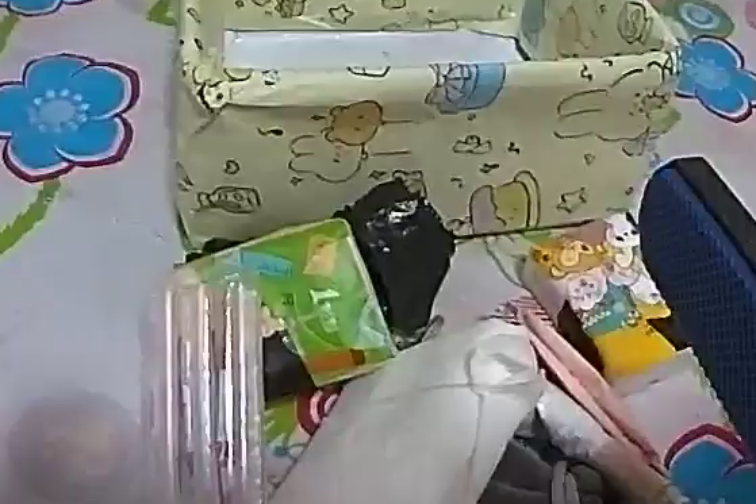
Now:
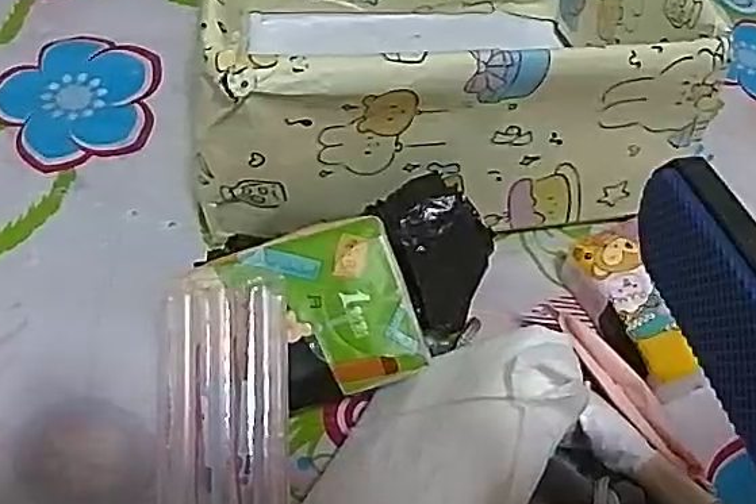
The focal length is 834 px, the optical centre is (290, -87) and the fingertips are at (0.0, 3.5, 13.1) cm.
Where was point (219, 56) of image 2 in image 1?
[197, 70]
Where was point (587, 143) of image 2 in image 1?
[545, 152]
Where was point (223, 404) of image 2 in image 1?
[203, 393]
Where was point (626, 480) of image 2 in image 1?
[583, 464]
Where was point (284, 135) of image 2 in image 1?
[258, 144]
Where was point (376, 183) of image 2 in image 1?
[344, 188]
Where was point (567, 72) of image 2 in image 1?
[522, 84]
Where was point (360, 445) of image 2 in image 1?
[332, 432]
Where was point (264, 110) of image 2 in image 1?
[239, 120]
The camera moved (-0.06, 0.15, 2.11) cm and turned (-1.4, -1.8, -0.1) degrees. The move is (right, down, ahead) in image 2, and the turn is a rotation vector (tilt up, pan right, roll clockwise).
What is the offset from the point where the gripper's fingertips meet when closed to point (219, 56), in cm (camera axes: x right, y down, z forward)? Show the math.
Same point in image 1: (197, 70)
Lens distortion: small
Without the rotation = (197, 70) rotated by (1.4, 1.8, 0.1) degrees = (224, 48)
Shift in y = 48 - 56 = -8 px, too small to triangulate
Estimated depth ≈ 26.5 cm
Right of the camera = (x - centre x) · depth / focal length = (219 - 290) · 26.5 / 834 = -2.3 cm
Down from the camera = (y - centre y) · depth / focal length = (56 - (-87)) · 26.5 / 834 = 4.5 cm
From the fingertips = (right, down, depth) - fingertips = (-2.3, 4.5, 26.5) - (0.0, 3.5, 13.1) = (-2.3, 1.0, 13.4) cm
Would closing now pinch that exact spot? no
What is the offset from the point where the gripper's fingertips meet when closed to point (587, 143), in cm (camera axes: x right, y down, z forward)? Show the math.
Same point in image 1: (545, 152)
Lens distortion: too large to triangulate
Estimated depth ≈ 29.3 cm
Right of the camera ≈ 11.3 cm
Down from the camera ≈ 8.7 cm
From the fingertips = (right, down, depth) - fingertips = (11.3, 8.7, 29.3) - (0.0, 3.5, 13.1) = (11.3, 5.2, 16.2) cm
Would closing now pinch that exact spot? no
